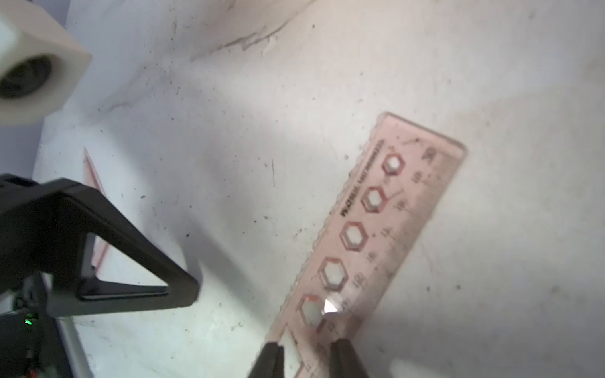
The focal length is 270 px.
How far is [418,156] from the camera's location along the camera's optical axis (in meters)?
0.09

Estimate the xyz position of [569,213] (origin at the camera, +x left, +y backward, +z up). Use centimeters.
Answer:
(-6.8, -6.8, -0.6)

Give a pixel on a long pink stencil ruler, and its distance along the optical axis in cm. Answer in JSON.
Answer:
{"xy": [377, 234], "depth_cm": 9.6}

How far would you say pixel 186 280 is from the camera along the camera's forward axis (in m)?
0.14

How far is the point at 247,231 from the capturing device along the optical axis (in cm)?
13.3

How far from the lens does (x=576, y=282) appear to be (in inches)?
2.57

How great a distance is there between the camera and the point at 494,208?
0.252ft

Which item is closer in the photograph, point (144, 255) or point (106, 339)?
point (144, 255)

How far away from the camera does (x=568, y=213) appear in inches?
2.66

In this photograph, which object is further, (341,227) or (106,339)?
(106,339)

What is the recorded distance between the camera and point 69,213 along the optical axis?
0.13m

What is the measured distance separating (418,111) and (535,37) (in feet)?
0.11

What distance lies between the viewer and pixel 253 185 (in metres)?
0.13

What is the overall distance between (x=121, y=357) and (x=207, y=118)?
0.18 m

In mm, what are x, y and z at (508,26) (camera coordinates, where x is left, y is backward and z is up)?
(-60, -80, 44)

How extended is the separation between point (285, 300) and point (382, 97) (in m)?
0.09

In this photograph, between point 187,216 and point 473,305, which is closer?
point 473,305

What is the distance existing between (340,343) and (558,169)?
0.08 metres
